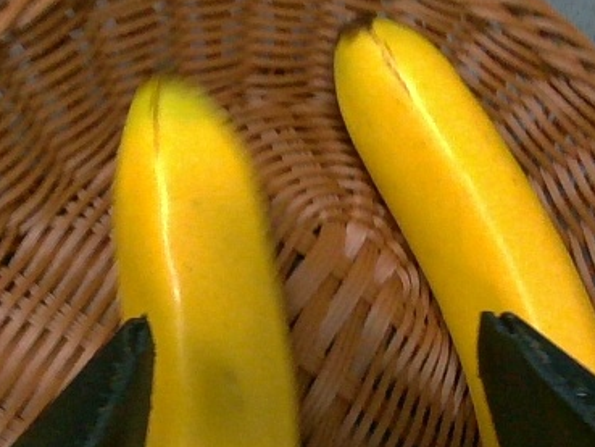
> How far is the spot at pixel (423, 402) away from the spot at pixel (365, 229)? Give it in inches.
2.3 inches
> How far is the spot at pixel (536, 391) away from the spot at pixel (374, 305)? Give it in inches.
5.0 inches
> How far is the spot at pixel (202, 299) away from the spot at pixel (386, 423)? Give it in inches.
3.4 inches
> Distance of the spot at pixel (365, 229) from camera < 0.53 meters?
yes
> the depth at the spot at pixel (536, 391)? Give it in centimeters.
8.7 centimeters
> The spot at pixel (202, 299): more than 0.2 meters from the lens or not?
no
